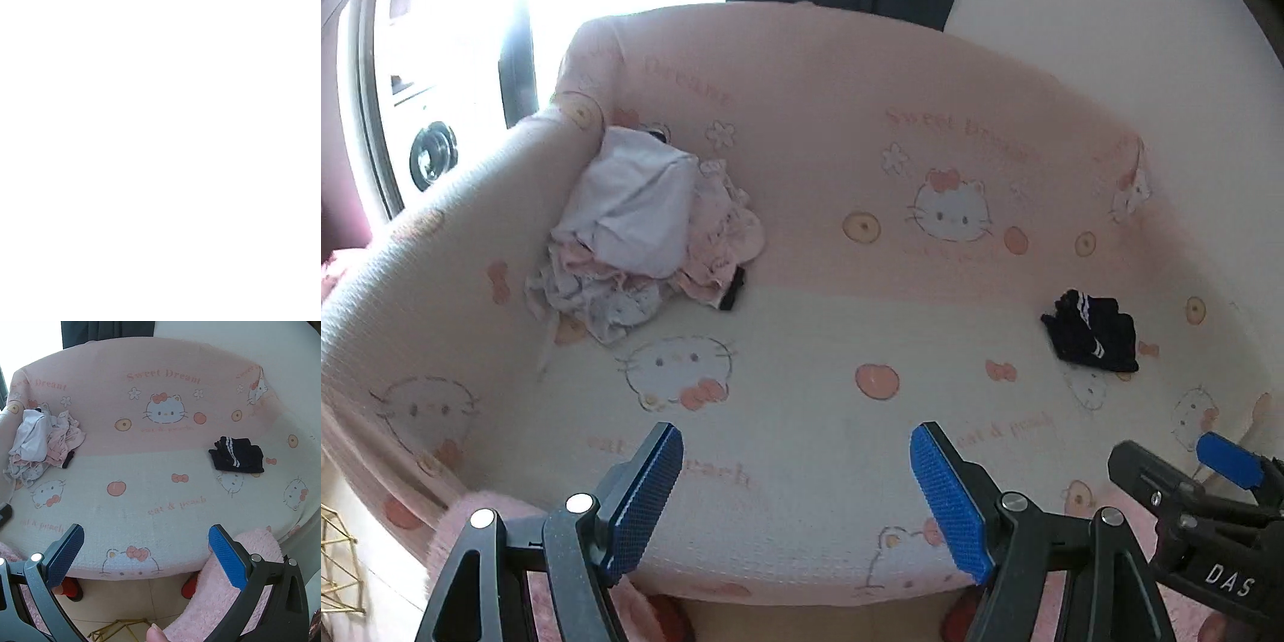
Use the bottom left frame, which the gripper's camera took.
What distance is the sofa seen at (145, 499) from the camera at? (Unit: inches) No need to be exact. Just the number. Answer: 18
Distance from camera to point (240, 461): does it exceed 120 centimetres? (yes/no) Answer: no
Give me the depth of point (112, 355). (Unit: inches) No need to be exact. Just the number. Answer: 18
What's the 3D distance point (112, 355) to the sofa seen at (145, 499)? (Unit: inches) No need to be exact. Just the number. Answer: 23
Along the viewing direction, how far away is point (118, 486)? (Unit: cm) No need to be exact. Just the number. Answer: 48
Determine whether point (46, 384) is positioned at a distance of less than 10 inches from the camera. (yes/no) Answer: no
